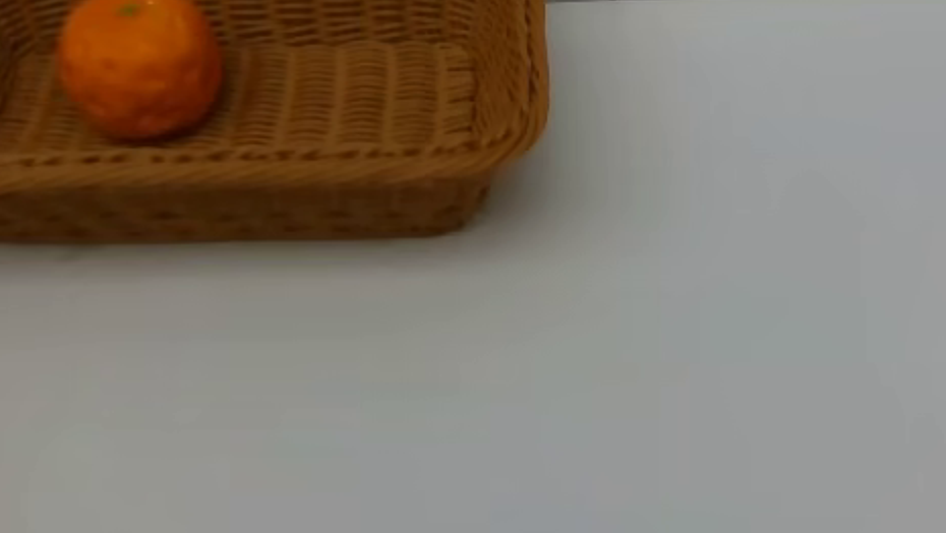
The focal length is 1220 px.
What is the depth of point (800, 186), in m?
0.570
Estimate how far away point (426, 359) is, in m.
0.506
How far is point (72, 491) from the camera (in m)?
0.467
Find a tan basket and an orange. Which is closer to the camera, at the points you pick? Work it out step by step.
Tan basket: pixel (383, 35), depth ≈ 63.8 cm
Orange: pixel (139, 64), depth ≈ 55.7 cm
Compare the depths: 55.7 < 63.8
Closer to the camera: orange
